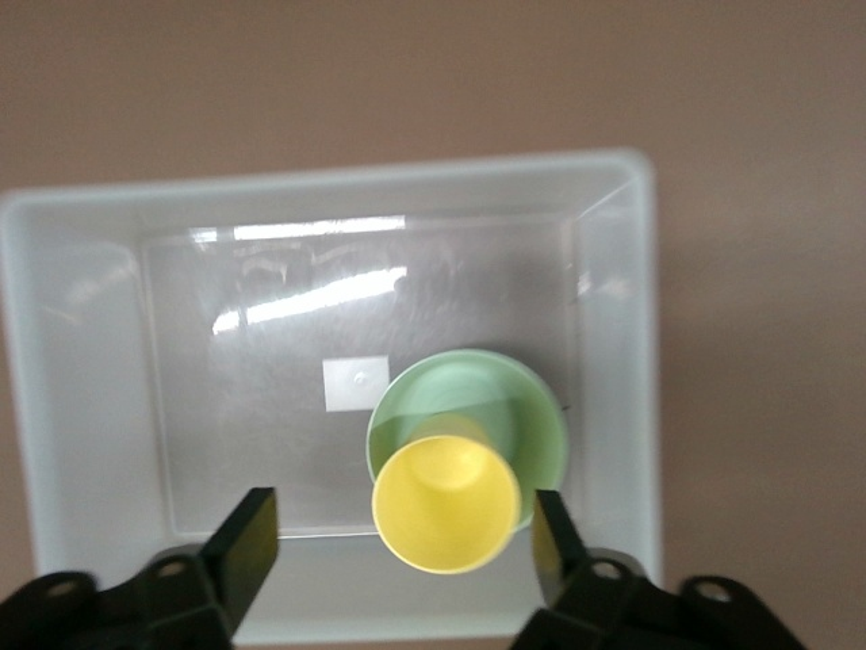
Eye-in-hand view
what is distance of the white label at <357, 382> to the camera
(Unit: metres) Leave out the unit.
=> 0.365
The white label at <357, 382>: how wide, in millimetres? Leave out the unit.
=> 45
